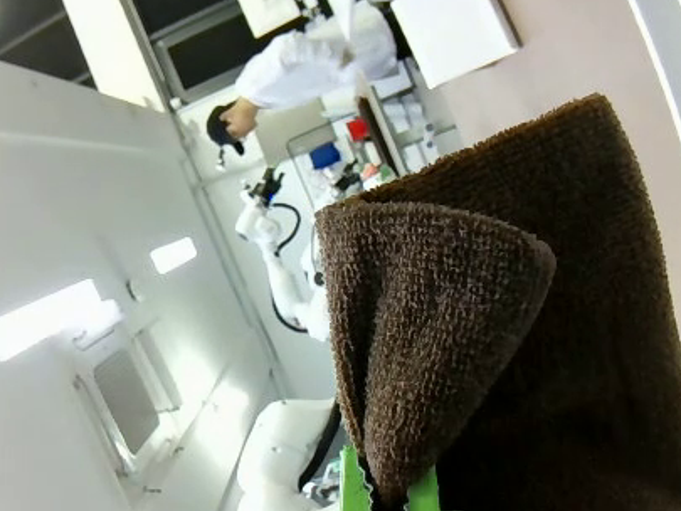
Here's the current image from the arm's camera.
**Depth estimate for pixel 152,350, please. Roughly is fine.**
369 cm.

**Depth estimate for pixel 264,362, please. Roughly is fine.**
616 cm.

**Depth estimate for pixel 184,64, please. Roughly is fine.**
639 cm.

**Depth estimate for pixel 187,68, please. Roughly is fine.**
640 cm.

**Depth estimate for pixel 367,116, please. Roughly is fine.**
232 cm.

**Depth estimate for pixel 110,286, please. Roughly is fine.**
350 cm.

